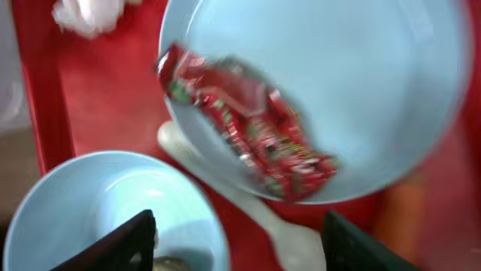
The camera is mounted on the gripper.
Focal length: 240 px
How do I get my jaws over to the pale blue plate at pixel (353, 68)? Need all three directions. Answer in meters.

0.084 meters to the right, 0.038 meters up and 0.113 meters forward.

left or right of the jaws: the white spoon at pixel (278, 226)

The answer is right.

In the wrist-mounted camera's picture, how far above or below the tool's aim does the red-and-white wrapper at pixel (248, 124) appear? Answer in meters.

0.007 meters up.

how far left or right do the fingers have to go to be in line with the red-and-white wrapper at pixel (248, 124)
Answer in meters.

Roughly 0.006 meters to the right.

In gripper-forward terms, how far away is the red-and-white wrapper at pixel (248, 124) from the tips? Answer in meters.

Around 0.081 meters forward.

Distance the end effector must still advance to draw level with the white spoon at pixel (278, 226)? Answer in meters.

About 0.061 meters, forward only.

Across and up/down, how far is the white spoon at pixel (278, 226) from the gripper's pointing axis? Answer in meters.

Shift 0.028 meters to the right and 0.067 meters down.

